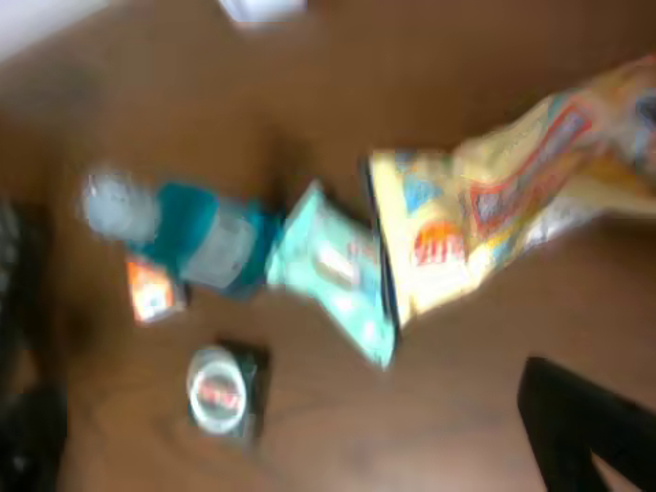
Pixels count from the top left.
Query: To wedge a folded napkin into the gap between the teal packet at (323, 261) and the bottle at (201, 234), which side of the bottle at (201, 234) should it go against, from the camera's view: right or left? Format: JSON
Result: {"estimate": "right"}
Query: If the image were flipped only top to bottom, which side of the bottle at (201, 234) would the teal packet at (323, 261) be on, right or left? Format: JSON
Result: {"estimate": "right"}
